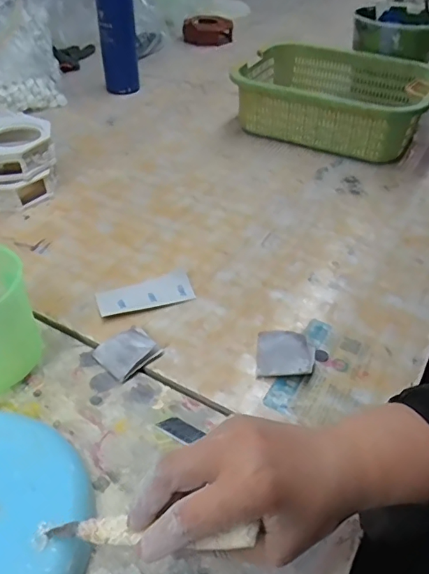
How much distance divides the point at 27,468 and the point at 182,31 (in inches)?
42.59

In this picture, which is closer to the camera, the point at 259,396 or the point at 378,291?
the point at 259,396

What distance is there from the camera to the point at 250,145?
783 millimetres

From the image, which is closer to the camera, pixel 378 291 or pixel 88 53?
pixel 378 291

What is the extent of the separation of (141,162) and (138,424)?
1.481ft

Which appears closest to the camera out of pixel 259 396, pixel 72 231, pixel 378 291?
pixel 259 396

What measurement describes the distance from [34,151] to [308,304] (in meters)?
0.38

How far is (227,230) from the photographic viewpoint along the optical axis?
61.1 centimetres

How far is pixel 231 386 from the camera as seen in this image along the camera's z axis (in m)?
0.43

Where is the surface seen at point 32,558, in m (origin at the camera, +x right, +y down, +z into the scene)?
(-0.114, 0.170, 0.304)

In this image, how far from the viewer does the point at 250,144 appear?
30.87 inches

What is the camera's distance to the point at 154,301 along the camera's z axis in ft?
1.67

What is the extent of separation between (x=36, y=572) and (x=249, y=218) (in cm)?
45.3

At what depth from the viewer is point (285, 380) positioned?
437 mm

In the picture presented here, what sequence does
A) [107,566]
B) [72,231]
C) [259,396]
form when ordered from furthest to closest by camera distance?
[72,231]
[259,396]
[107,566]

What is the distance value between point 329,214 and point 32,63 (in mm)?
579

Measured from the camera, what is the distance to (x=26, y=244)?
58.2 centimetres

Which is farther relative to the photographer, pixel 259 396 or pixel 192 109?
pixel 192 109

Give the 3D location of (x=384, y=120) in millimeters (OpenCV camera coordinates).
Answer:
(234, -228, 691)

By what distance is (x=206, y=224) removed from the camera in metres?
0.62

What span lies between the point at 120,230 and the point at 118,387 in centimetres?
23.9

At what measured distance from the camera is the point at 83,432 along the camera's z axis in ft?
1.31

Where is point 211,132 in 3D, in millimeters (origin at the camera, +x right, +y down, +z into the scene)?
(-4, -255, 828)
